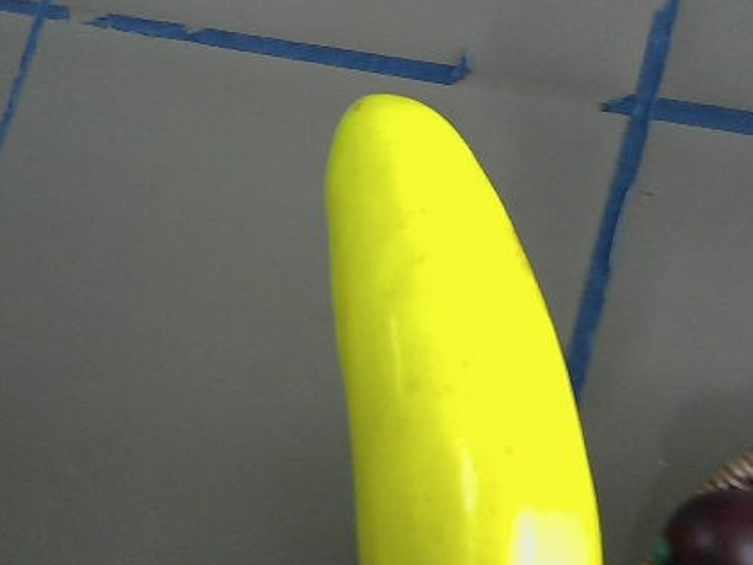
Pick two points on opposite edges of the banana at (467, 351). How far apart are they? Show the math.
Real size ≈ 3.7 cm
Edges: (341, 364), (558, 343)
Apparent size = √((558 − 341)² + (364 − 343)²) = 218 px
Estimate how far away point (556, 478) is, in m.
0.115
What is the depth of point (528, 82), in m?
0.393
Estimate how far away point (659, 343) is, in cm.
34.4
